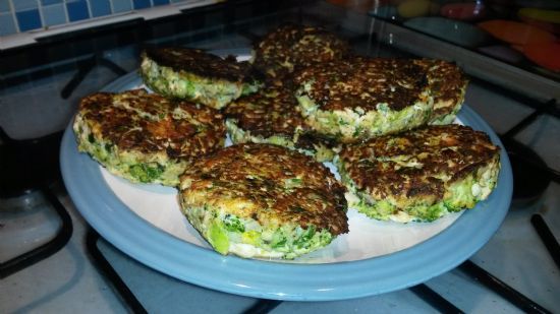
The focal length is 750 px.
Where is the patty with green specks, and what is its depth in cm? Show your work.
Location: (263, 202)
Edges: (179, 190), (344, 212)
Apparent size = √((344 - 179)² + (212 - 190)²) = 166 px
Real size ≈ 9.4 cm
Distance = focal length × real size / apparent size = 750 × 9.4 / 166 = 42.5 cm
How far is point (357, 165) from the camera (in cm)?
47.2
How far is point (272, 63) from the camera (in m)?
0.602
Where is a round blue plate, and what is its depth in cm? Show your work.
Location: (274, 271)
Edges: (81, 213), (472, 253)
Apparent size = √((472 - 81)² + (253 - 213)²) = 393 px
Real size ≈ 21.6 cm
Distance = focal length × real size / apparent size = 750 × 21.6 / 393 = 41.2 cm
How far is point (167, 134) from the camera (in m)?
0.485
